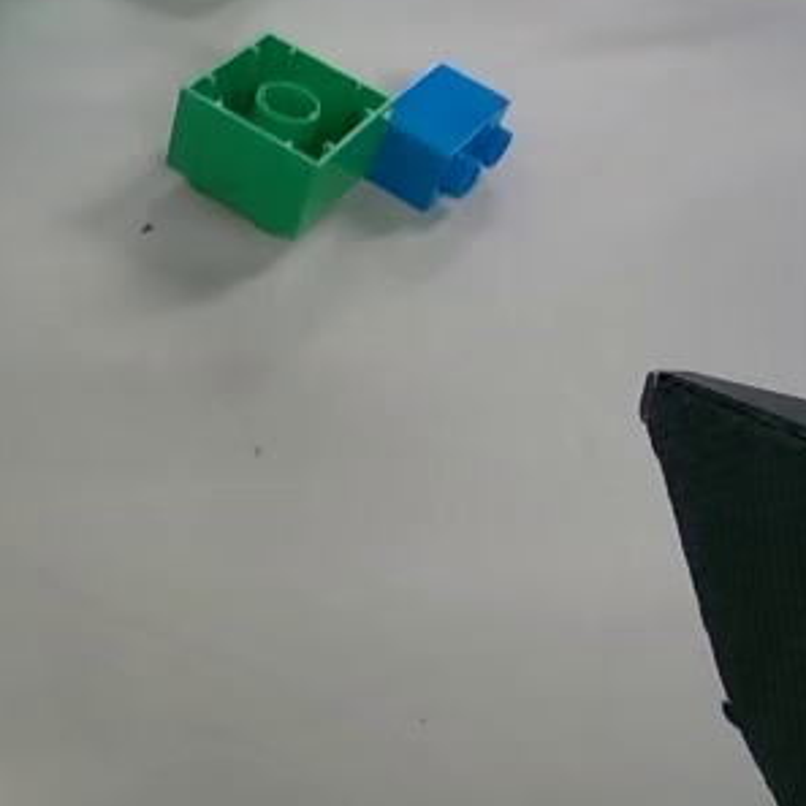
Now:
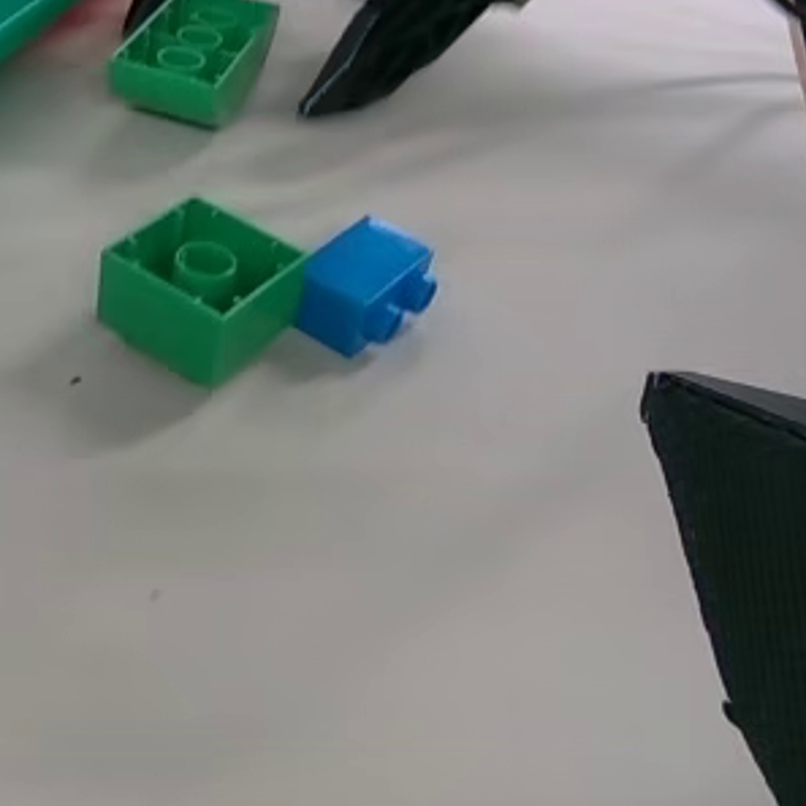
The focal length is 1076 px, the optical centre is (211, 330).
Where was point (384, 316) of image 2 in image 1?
[463, 170]
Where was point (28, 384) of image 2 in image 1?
[99, 230]
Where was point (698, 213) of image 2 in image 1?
[757, 72]
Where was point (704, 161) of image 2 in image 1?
[758, 18]
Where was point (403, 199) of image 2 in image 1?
[464, 46]
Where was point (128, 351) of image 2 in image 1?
[199, 198]
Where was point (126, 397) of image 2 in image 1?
[202, 247]
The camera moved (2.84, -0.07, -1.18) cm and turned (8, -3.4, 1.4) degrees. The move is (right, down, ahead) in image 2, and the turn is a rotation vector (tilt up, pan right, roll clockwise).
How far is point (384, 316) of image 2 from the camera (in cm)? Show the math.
In image 1: (463, 170)
Lens distortion: small
Without the rotation = (463, 170) rotated by (-8, 3.4, -1.4) degrees = (526, 313)
Disparity in x = 526 - 384 = 142 px
Pixels from centre = 526 - 211 = 315 px
Depth = (focal length * move right - pixels from centre * move ahead) / disparity = (1076 * 2.84 - 315 * (-1.18)) / 142 = (3055.84 - (-371.7)) / 142 = 3427.54 / 142 = 24.1 cm
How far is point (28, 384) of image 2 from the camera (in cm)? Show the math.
In image 1: (99, 230)
Lens distortion: small
Without the rotation = (99, 230) rotated by (-8, 3.4, -1.4) degrees = (163, 383)
Disparity in x = 163 - 28 = 135 px
Pixels from centre = 163 - 211 = -48 px
Depth = (focal length * move right - pixels from centre * move ahead) / disparity = (1076 * 2.84 - (-48) * (-1.18)) / 135 = (3055.84 - 56.64) / 135 = 2999.2 / 135 = 22.2 cm
